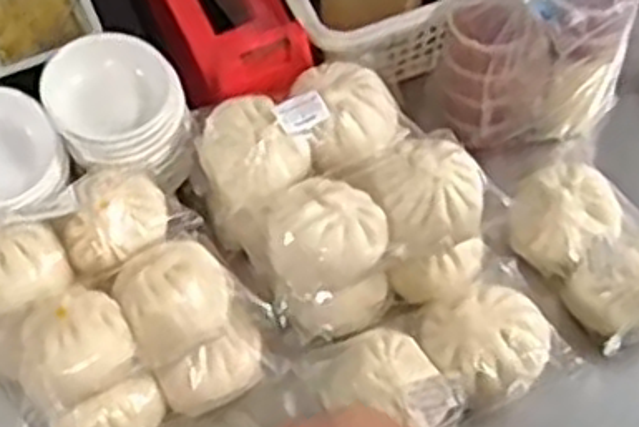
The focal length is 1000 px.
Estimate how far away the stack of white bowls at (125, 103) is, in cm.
58.3
